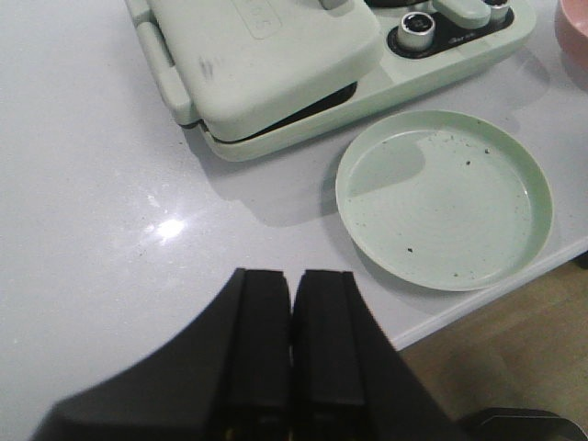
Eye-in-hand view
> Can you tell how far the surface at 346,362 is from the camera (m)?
About 0.080 meters.
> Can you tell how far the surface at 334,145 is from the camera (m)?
About 0.448 meters.
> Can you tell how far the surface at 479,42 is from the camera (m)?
About 0.431 meters.
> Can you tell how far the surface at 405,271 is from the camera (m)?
About 0.375 meters.
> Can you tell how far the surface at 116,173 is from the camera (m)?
About 0.442 meters.
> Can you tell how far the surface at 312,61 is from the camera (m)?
About 0.355 meters.
